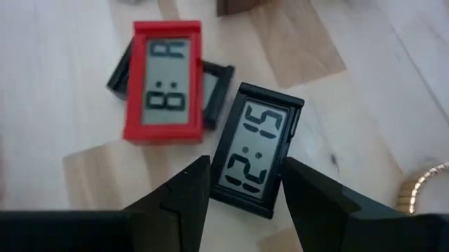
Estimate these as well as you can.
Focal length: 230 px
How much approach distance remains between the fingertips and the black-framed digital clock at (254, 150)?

0.8 cm

